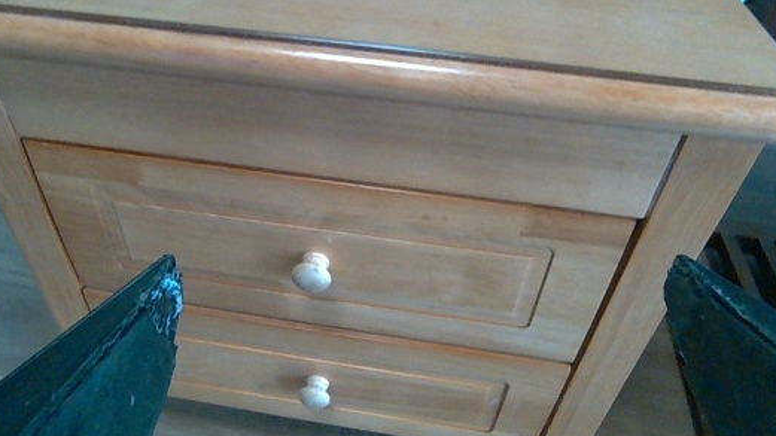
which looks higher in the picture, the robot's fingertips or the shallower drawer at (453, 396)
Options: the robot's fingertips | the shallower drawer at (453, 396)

the robot's fingertips

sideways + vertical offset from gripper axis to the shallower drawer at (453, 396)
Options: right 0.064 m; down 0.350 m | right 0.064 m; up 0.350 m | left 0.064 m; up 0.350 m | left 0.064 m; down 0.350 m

right 0.064 m; down 0.350 m

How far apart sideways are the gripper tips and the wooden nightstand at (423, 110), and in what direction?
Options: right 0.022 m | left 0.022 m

right 0.022 m

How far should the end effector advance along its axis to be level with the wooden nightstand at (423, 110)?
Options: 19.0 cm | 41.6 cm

19.0 cm

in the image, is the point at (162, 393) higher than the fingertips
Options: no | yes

no

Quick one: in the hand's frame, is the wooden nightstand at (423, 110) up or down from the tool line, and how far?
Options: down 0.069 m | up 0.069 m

down 0.069 m

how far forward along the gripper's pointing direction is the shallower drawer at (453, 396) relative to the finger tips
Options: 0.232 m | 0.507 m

0.232 m

